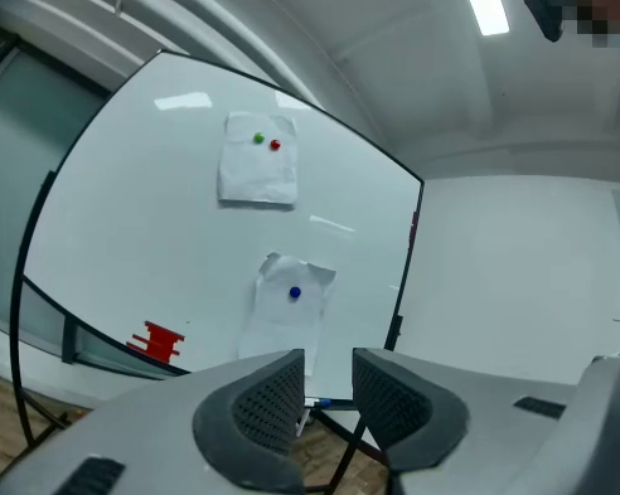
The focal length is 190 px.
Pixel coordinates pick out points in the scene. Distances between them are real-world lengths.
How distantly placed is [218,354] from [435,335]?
4.067ft

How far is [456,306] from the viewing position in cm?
99.1

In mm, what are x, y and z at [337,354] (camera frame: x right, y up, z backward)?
(74, -313, -501)

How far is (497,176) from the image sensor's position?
1125 millimetres

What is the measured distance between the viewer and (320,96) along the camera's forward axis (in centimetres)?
155.1

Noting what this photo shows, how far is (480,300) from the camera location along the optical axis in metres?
0.893

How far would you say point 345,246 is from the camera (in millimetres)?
561

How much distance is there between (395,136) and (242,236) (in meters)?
2.561

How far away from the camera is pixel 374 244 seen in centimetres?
59.6

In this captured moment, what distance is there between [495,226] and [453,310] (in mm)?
710

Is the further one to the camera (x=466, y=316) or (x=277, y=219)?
(x=466, y=316)

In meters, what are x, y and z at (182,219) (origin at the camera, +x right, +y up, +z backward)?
(-0.318, 0.070, -0.433)

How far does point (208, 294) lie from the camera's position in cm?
42.9

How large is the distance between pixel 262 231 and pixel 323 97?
1.786 meters

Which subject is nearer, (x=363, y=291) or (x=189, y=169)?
(x=189, y=169)

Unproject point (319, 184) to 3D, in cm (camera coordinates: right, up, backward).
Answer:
(2.7, 19.2, -56.4)

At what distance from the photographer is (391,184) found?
25.97 inches

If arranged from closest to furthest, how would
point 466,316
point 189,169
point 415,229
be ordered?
point 189,169
point 415,229
point 466,316

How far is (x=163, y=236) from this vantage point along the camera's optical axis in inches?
16.25

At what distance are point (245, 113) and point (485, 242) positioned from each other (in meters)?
1.567

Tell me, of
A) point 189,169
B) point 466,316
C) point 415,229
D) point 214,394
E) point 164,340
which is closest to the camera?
point 214,394

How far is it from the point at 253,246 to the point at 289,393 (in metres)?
0.421

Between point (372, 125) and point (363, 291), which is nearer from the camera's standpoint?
point (363, 291)
